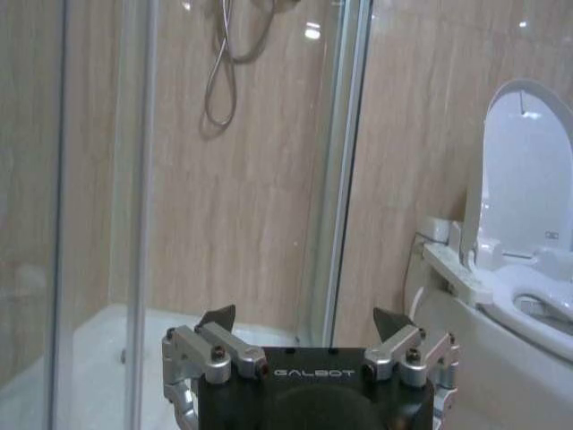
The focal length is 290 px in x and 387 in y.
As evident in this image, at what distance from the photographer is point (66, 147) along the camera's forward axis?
1.281 feet

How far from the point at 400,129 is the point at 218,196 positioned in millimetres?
775

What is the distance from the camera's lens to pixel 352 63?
30.85 inches

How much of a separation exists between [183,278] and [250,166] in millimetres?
432

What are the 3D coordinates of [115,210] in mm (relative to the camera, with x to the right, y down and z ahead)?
(-690, -16, 1128)

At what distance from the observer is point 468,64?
121.8cm

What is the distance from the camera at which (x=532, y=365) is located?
27.64 inches

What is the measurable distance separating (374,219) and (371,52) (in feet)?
1.664

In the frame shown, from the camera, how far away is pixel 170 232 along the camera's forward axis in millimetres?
1155

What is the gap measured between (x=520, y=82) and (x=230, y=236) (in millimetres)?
1124

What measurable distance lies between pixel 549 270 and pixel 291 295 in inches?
34.65

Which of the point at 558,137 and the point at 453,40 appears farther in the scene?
the point at 453,40

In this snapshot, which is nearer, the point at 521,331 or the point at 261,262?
the point at 521,331

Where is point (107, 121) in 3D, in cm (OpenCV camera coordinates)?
(-66.7, -25.7, 104.7)

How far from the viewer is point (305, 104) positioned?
1172 mm

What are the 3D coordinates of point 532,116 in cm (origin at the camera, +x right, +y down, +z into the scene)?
(82.3, -25.6, 100.7)

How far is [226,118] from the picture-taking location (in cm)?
114.7

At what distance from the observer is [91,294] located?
1.046 m

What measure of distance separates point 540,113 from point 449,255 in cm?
49.4

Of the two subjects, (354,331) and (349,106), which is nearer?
(349,106)

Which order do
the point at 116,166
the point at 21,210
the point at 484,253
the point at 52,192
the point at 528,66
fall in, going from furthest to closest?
the point at 528,66 > the point at 116,166 > the point at 484,253 > the point at 21,210 > the point at 52,192

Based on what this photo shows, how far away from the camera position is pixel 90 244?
3.332 ft

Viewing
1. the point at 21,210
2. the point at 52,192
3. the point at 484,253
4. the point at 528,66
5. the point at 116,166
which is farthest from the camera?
the point at 528,66
